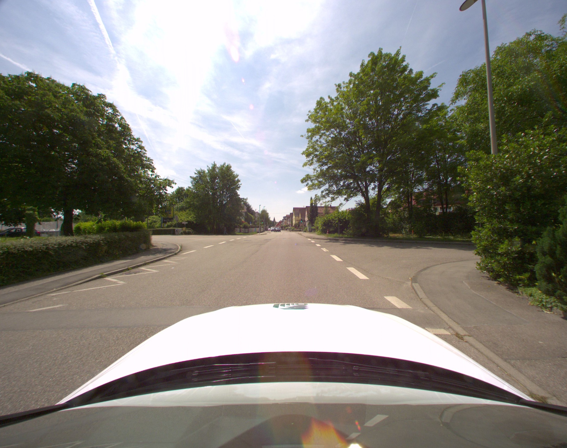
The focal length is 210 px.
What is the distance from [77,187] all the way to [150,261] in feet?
24.0

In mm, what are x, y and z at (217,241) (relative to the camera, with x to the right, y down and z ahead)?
(-6798, 1785, 20554)

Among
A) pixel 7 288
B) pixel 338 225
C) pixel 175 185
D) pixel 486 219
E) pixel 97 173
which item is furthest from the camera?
pixel 338 225

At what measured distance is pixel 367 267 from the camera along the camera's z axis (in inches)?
295

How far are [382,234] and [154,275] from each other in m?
19.2

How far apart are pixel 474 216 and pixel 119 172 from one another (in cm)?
1475

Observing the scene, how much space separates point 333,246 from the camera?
14751mm

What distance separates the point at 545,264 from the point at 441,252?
8.05 metres

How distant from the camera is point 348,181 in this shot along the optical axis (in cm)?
2177

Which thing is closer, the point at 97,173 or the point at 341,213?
the point at 97,173

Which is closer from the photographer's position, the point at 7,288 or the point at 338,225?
the point at 7,288

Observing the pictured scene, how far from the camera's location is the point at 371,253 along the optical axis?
36.2 ft

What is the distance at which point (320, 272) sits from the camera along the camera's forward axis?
6687mm

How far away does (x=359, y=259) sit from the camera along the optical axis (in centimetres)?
930

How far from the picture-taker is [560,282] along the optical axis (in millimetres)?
3222

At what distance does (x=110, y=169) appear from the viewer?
11.2m

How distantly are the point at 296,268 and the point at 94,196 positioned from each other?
12.3 m

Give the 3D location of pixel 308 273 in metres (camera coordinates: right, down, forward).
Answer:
(0.65, 1.54, 6.52)

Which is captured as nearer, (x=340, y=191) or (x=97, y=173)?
(x=97, y=173)

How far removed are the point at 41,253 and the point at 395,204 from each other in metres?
30.1

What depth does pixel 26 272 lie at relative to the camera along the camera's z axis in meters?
6.10

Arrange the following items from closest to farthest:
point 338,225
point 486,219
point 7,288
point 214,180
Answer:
point 486,219 → point 7,288 → point 338,225 → point 214,180

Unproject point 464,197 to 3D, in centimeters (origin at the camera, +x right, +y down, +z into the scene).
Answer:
(428, -61, 514)
